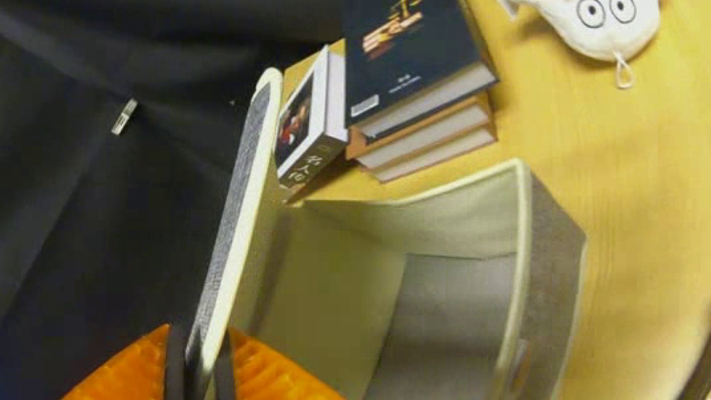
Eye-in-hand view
The direct distance between the surface at [556, 122] and the surface at [405, 387] works out to 31.6 centimeters.
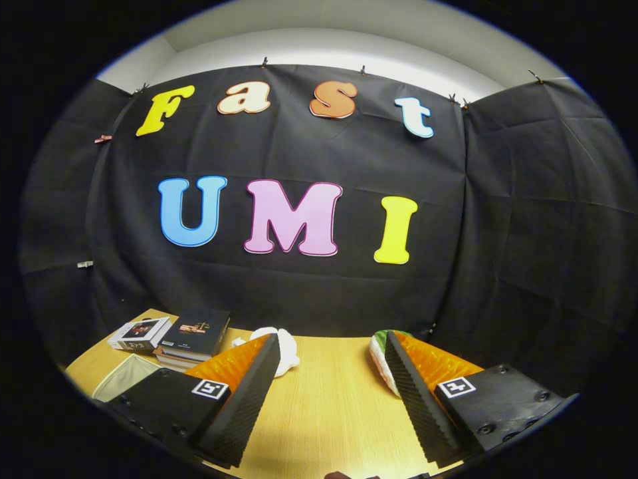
The direct distance between the surface at [270, 404] and the surface at [494, 313] works out to 90.8 centimeters.
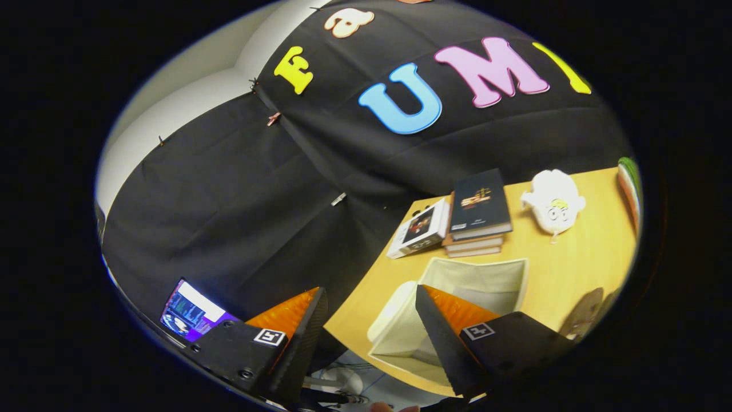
The direct distance between the surface at [521, 186] and the surface at [304, 125] works out to 114.3 centimeters.
